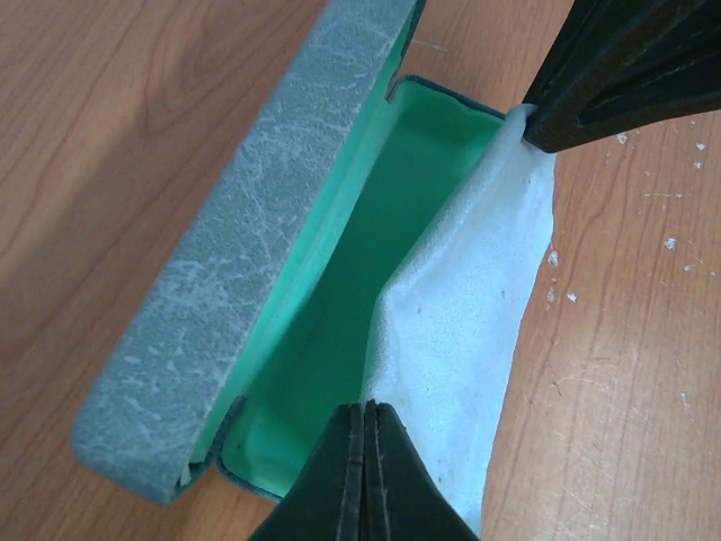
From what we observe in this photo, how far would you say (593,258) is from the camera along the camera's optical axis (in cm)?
18.3

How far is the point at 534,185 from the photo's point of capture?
15.7 cm

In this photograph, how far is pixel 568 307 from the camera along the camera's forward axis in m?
0.173

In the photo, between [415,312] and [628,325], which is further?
[628,325]

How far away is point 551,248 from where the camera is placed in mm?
181

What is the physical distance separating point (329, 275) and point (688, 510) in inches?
5.95

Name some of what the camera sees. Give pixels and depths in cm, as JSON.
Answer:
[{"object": "pale blue square cloth", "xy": [479, 282], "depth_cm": 14.0}, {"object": "open blue-grey oblong case", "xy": [241, 259], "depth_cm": 7.6}]

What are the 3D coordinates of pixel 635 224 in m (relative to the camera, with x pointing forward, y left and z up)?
(0.193, -0.124, 0.021)

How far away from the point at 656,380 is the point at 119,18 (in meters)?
0.262

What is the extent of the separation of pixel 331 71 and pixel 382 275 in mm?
83

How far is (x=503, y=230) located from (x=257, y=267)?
0.325 ft

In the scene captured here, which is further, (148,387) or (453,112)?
(453,112)

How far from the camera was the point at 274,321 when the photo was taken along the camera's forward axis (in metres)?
0.136

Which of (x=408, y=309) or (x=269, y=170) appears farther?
(x=408, y=309)

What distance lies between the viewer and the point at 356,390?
0.482ft

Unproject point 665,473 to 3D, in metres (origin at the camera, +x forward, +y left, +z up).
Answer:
(0.157, -0.111, -0.072)

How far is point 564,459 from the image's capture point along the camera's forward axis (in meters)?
0.152

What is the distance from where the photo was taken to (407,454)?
0.070 metres
